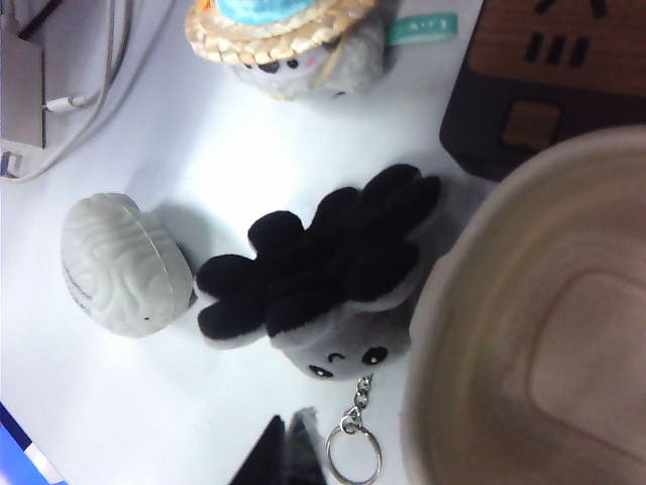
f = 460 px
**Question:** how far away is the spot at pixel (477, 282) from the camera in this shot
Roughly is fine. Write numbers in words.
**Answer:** Five inches

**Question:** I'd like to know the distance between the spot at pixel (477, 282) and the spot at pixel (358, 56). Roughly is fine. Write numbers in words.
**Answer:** Four inches

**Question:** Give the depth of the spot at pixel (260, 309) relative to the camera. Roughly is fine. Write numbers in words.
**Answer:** Six inches

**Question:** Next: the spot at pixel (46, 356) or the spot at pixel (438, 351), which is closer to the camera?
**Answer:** The spot at pixel (438, 351)

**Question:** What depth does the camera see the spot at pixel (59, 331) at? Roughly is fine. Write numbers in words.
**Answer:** Eleven inches

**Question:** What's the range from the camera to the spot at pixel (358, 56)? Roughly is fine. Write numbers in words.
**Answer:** Seven inches

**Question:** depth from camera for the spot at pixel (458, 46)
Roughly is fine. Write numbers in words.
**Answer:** Seven inches

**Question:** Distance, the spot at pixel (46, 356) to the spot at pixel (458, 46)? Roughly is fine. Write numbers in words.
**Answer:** Eleven inches

